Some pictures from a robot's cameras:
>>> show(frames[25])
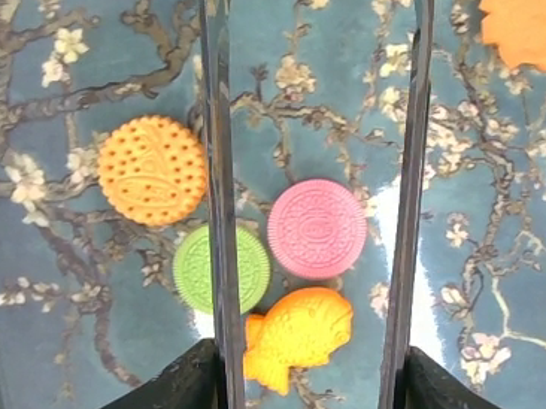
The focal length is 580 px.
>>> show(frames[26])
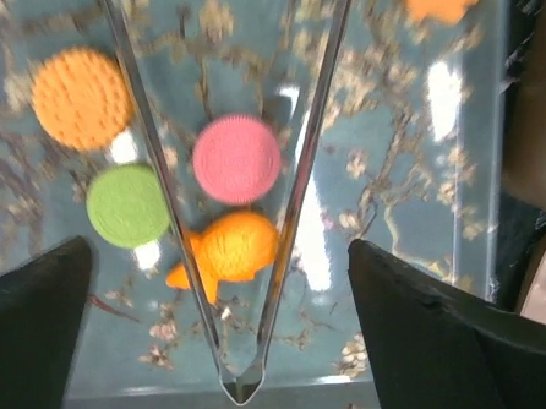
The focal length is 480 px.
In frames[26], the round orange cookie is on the left.
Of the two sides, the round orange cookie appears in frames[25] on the left.
